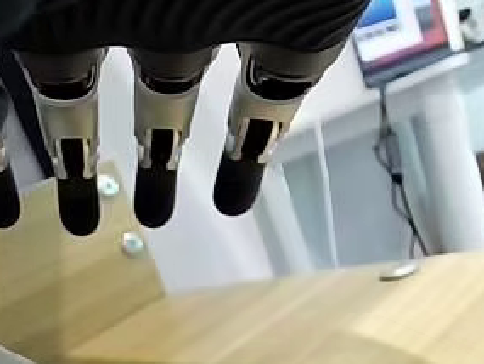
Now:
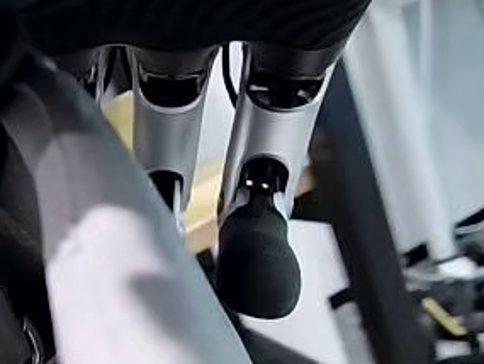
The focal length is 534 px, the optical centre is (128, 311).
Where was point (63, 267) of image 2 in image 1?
moved
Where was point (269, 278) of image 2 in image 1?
moved
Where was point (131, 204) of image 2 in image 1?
moved
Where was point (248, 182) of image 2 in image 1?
moved
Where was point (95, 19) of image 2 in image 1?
on the gripper
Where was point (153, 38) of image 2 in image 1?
on the gripper
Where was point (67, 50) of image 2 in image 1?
on the gripper
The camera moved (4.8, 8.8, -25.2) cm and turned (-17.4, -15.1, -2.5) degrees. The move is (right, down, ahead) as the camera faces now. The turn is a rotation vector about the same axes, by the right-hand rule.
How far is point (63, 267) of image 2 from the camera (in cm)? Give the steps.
In image 1: it moved, so can't triangulate
Estimated depth: about 6.3 cm
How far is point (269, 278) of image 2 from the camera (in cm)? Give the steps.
In image 1: it moved, so can't triangulate
Estimated depth: about 12.2 cm
